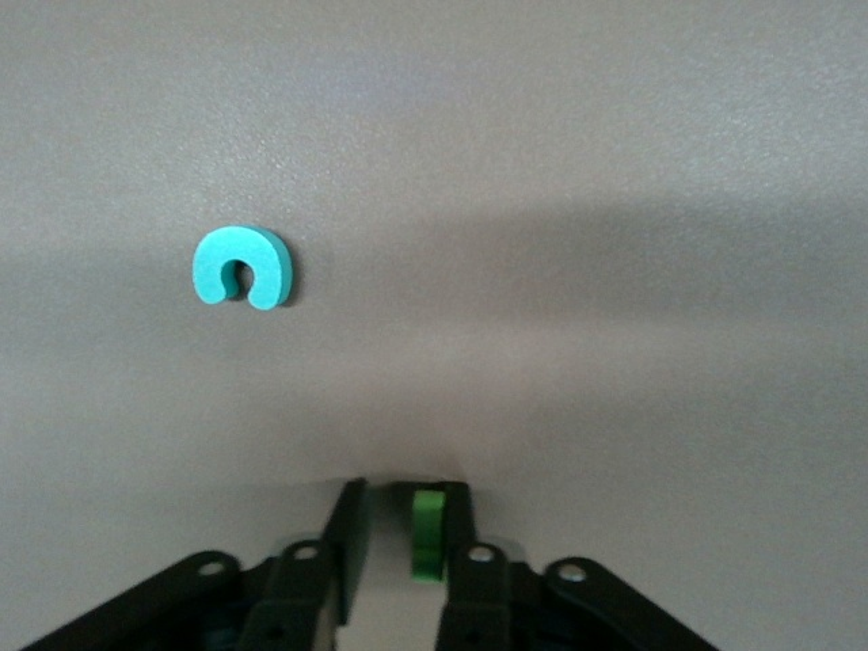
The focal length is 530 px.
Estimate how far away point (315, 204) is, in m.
0.14
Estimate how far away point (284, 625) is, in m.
0.09
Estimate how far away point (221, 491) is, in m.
0.16
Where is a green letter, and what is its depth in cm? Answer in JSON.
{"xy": [429, 532], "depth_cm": 14.0}
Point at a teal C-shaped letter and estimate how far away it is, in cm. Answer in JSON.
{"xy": [242, 267], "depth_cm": 14.4}
